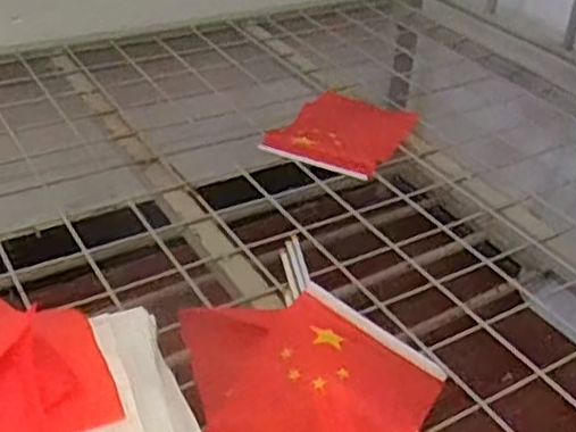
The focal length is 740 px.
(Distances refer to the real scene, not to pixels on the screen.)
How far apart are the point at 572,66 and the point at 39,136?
83.2 centimetres

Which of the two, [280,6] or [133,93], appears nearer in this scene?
[133,93]

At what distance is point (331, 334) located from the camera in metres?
0.589

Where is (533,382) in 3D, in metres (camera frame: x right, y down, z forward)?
(0.197, 0.133, 0.591)

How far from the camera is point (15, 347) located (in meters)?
0.456

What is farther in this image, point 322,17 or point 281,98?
point 322,17

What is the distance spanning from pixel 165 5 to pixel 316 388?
955 millimetres

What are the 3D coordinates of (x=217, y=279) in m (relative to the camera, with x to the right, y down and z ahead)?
(-0.065, 0.058, 0.687)

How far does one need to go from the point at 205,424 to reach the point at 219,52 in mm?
681

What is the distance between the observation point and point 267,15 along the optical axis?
128.1cm

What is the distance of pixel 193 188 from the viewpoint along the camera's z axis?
78.5cm

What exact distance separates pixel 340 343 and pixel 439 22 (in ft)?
2.911

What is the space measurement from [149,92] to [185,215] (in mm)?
291

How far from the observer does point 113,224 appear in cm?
73.5

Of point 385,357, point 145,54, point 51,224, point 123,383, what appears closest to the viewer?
point 123,383

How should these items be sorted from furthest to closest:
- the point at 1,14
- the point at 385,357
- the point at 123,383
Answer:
the point at 1,14 → the point at 385,357 → the point at 123,383

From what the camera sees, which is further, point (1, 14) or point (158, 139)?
point (1, 14)

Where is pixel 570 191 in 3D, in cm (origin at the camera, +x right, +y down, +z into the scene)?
(44.2, -3.8, 115.1)

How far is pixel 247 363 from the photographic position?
1.858 ft

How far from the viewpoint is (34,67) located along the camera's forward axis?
101.8 centimetres

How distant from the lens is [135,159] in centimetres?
83.8

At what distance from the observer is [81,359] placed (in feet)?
1.596

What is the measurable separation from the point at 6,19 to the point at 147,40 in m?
0.299
